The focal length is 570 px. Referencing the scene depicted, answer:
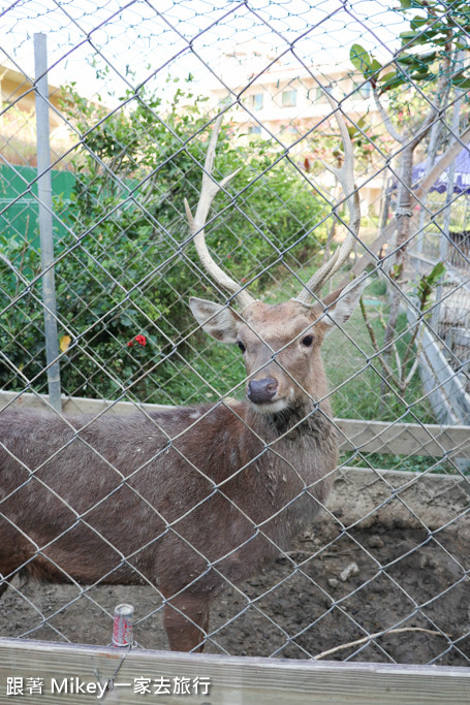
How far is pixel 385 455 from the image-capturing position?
5059mm

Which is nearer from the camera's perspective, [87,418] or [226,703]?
[226,703]

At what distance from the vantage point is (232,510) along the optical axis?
9.63 feet

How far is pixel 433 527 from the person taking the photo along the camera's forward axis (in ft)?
13.5

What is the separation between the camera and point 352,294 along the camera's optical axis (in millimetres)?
3039

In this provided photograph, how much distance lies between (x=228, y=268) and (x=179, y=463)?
388 centimetres

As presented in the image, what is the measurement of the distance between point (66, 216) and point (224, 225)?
1547 millimetres

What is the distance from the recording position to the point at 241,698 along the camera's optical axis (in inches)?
64.9

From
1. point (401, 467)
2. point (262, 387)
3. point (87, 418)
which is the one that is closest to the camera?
point (262, 387)

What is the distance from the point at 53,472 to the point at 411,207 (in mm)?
3642

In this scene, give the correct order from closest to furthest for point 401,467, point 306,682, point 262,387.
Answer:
point 306,682
point 262,387
point 401,467

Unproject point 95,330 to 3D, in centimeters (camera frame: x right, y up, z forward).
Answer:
(-132, 20, 537)

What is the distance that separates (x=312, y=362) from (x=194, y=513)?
3.41 ft

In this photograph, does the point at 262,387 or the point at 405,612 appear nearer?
the point at 262,387

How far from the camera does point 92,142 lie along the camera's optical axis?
5.12 metres

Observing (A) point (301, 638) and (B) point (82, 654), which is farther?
(A) point (301, 638)

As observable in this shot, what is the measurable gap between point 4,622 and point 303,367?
240cm

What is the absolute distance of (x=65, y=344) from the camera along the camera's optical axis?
4.76 m

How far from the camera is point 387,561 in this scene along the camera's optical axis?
3889 mm

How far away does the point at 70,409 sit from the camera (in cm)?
446

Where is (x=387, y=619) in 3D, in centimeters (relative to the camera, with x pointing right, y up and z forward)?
(90, -158, 335)

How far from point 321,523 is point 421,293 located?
81.4 inches

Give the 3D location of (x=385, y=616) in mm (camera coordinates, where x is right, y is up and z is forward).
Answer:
(894, -1568, 3371)
